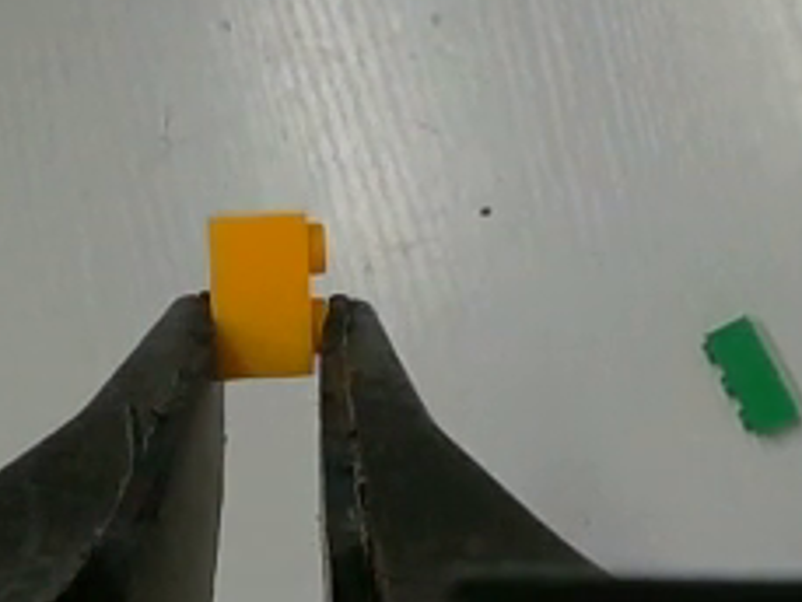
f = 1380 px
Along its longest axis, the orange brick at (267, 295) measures 0.6 in.
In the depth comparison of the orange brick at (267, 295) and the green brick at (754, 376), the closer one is the orange brick.
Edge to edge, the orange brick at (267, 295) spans 0.4 in.
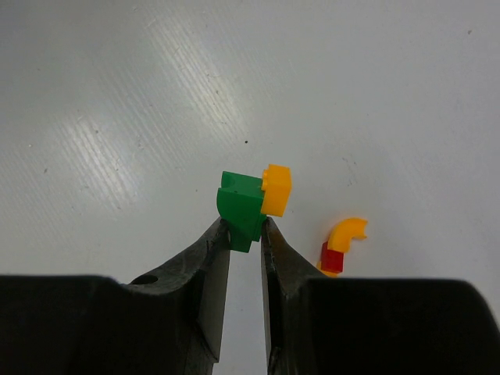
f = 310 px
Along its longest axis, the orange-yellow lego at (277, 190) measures 0.9 in.
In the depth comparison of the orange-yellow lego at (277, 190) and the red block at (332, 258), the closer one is the orange-yellow lego.
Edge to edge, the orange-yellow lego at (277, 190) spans 0.5 in.
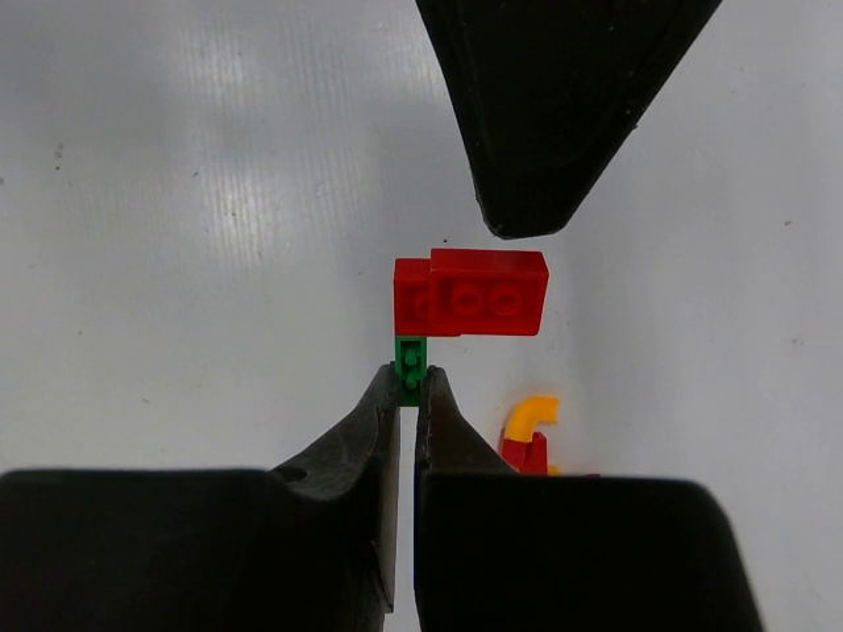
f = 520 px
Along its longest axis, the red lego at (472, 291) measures 1.3 in.
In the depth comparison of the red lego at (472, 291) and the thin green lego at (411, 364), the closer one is the red lego.
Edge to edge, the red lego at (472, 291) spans 0.7 in.
